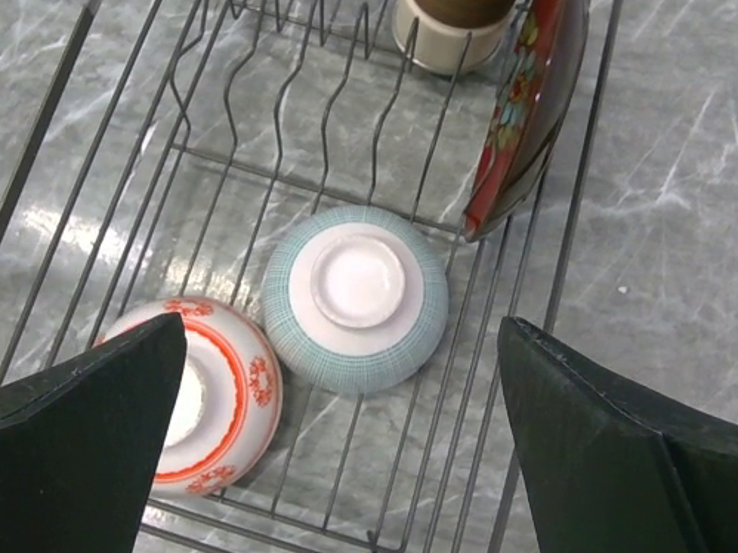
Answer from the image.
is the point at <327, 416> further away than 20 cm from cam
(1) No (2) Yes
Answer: 2
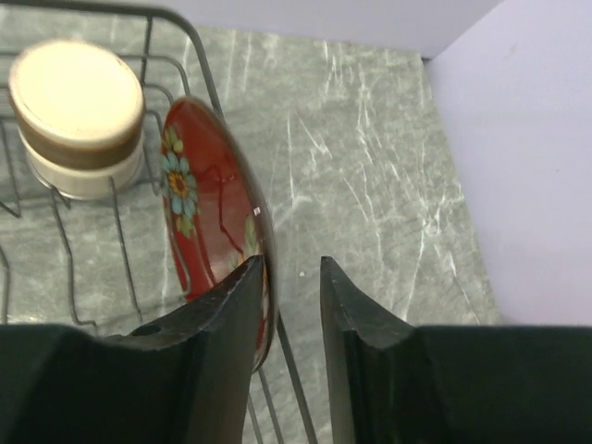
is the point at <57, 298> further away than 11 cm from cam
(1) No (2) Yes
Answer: 2
